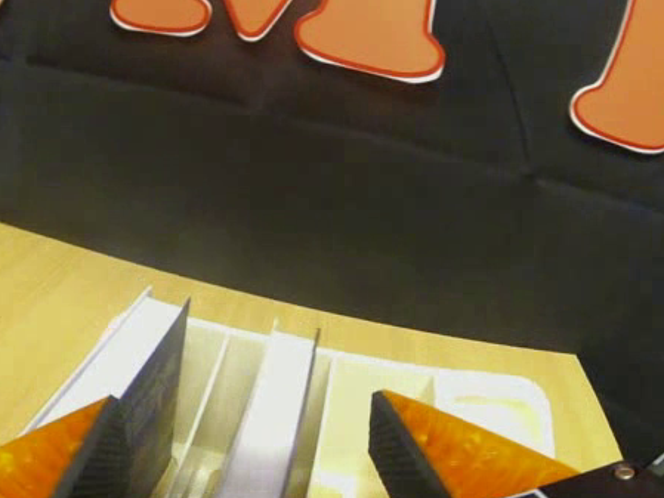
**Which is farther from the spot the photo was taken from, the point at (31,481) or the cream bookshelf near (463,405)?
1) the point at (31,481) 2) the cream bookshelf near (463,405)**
2

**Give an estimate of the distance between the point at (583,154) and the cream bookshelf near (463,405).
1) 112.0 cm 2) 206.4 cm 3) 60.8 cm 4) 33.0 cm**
4

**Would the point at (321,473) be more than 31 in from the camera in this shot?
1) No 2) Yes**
1

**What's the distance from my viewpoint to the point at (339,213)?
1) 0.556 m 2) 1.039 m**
1

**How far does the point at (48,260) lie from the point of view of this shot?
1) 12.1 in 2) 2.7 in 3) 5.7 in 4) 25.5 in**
4

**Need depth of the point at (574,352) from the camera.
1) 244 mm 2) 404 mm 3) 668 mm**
3

